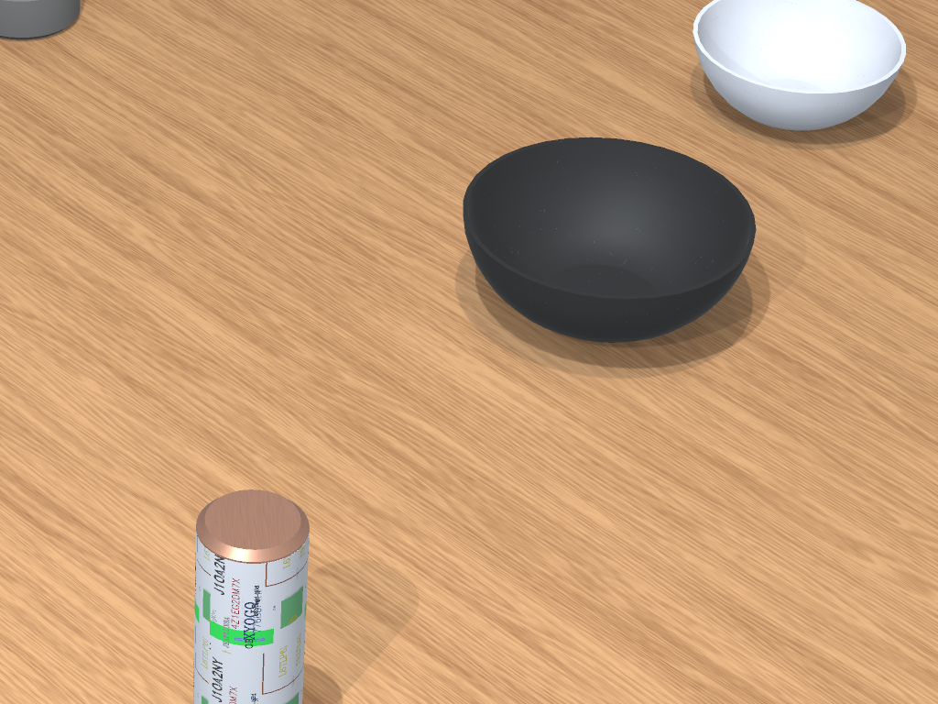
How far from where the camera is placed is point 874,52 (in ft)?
6.851

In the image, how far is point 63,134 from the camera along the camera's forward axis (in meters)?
2.001

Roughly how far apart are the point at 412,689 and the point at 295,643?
0.106 meters

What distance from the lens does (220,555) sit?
1.469m

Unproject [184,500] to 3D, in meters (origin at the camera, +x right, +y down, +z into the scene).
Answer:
(-0.153, 0.080, 1.709)

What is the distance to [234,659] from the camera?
1.502 m

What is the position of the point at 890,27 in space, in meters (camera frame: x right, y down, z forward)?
(0.275, -0.211, 2.076)

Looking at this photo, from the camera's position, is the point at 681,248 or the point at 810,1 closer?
the point at 681,248

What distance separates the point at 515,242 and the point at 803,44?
32.1 cm

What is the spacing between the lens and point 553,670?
1615 mm

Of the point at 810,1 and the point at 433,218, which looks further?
the point at 810,1

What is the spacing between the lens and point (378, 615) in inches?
64.63

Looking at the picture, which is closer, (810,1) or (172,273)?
(172,273)

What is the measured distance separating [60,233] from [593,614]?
0.453m

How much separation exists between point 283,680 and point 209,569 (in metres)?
0.075

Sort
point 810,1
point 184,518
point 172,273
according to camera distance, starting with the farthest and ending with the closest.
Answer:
point 810,1, point 172,273, point 184,518

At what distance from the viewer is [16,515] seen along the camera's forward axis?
1.690 meters

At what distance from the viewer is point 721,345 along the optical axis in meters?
1.858

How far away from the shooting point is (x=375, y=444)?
5.774 feet

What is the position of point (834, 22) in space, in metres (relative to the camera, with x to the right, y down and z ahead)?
(0.243, -0.218, 2.109)

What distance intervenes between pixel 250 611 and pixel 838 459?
42.8 centimetres

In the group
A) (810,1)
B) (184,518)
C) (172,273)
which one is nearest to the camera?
(184,518)

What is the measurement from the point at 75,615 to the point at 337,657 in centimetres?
13.7
